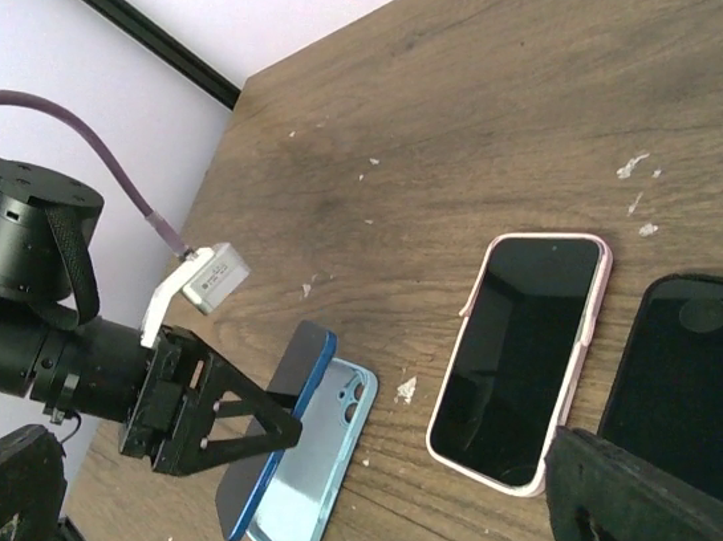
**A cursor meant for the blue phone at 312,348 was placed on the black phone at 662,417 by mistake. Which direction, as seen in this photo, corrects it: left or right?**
left

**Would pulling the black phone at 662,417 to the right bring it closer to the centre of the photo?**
no

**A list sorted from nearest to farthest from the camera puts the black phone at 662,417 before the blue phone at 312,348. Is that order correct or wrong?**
correct

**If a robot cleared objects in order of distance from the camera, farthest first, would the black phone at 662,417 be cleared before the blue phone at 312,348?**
no

